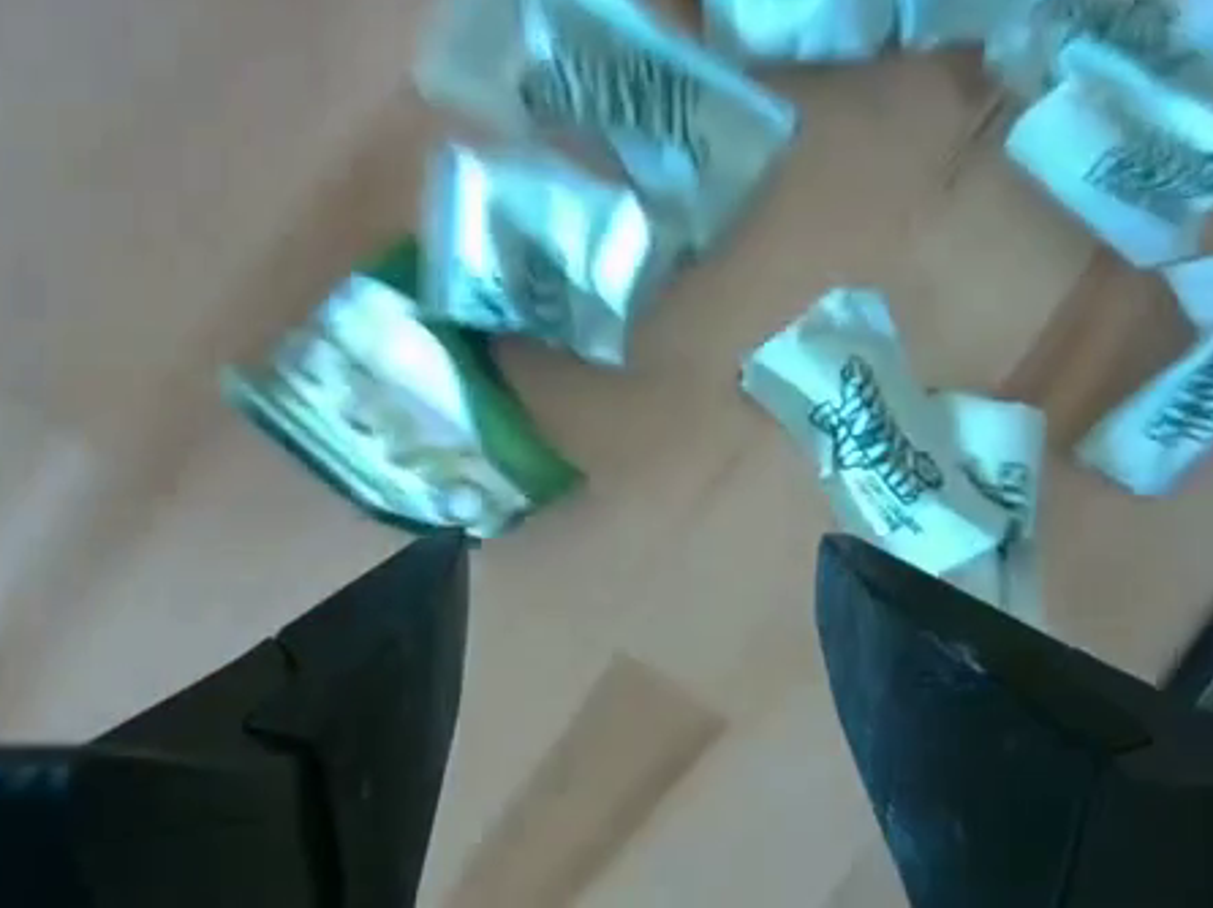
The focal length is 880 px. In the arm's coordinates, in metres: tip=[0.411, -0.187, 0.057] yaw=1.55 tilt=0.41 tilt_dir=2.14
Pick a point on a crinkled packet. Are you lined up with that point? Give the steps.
Crinkled packet: pixel (379, 395)
Spot straight below the gripper: (547, 509)
Gap right in the image ≈ -0.027 m
Gap up in the image ≈ 0.020 m
Image right, in the arm's axes = (cos(yaw), sin(yaw)) = (cos(1.55), sin(1.55)) = (0.021, 1.000)
Image up, in the arm's axes = (-sin(yaw), cos(yaw)) = (-1.000, 0.021)
Move = gap right * image right + gap up * image up = -0.027 * (0.021, 1.000) + 0.020 * (-1.000, 0.021) = (-0.021, -0.027) m
New position = tip + move = (0.411, -0.187) + (-0.021, -0.027) = (0.390, -0.214) m
Length of the move = sqrt((-0.021)^2 + (-0.027)^2) = 0.034 m
Lined up (within 0.02 m)? 0.034 >= 0.02, so no
